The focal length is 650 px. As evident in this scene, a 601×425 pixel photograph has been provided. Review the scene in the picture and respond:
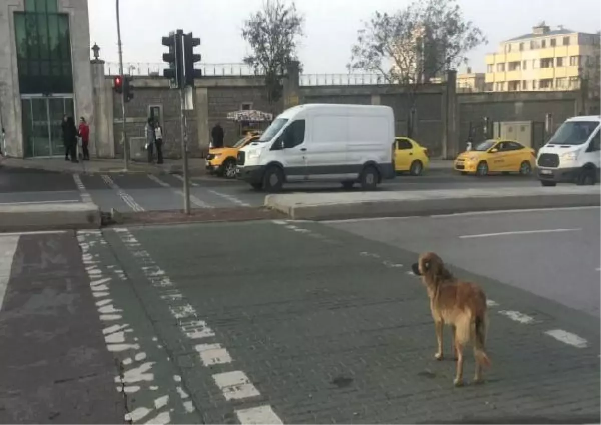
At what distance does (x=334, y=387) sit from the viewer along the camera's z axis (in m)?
4.64

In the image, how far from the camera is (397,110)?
121 feet

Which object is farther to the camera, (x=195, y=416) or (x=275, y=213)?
(x=275, y=213)

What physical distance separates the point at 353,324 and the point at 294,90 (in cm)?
2977

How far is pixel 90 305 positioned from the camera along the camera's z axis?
6910mm

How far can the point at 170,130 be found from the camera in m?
34.5

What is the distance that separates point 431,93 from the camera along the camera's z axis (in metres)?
37.1

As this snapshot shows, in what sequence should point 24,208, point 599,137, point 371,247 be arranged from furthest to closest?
1. point 599,137
2. point 24,208
3. point 371,247

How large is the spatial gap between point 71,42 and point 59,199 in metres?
17.5

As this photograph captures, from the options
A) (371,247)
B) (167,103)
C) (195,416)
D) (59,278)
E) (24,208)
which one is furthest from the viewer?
(167,103)

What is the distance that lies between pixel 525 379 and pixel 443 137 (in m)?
33.9

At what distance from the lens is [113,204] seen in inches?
662

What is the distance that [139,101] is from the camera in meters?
34.2

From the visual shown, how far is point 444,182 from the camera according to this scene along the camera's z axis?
2427 centimetres

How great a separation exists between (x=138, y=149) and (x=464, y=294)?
1174 inches

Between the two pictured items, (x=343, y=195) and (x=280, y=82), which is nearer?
(x=343, y=195)

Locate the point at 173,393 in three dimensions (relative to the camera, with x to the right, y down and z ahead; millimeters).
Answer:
(-893, 1268, 4547)

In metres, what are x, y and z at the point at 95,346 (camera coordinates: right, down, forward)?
(-1.77, 1.16, 5.62)

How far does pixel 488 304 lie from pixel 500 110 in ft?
111

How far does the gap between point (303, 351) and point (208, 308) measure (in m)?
1.67

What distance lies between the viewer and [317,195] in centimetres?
1577

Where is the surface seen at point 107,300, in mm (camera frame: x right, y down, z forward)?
(-2108, 962, 7109)

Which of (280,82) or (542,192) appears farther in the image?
(280,82)
